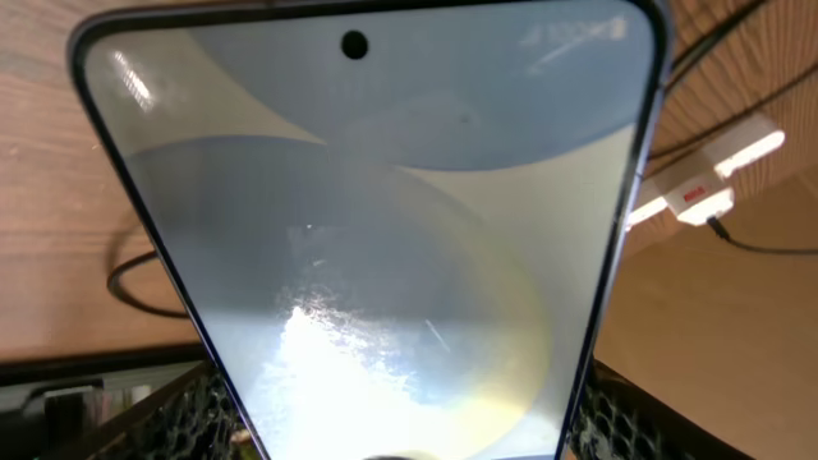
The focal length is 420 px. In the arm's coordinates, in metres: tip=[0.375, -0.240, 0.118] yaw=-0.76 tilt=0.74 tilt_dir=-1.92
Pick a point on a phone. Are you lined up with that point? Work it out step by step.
Phone: at (376, 153)
Where the gripper would land, going straight down: (405, 377)
Offset right in the image ≈ 0.005 m (as if seen from straight overhead; perspective puts the point's pixel left of the landing spot)
Offset up in the image ≈ 0.050 m
Image right, in the arm's axes = (cos(yaw), sin(yaw)) = (cos(-0.76), sin(-0.76)) = (0.725, -0.689)
Image up, in the arm's axes = (-sin(yaw), cos(yaw)) = (0.689, 0.725)
Move = offset right * image right + offset up * image up = 0.005 * (0.725, -0.689) + 0.050 * (0.689, 0.725) = (0.038, 0.033) m
New position = tip + move = (0.375, -0.240) + (0.038, 0.033) = (0.413, -0.207) m
Length of the move = sqrt(0.038^2 + 0.033^2) = 0.050 m
Lined up (within 0.02 m)? 0.050 >= 0.02, so no
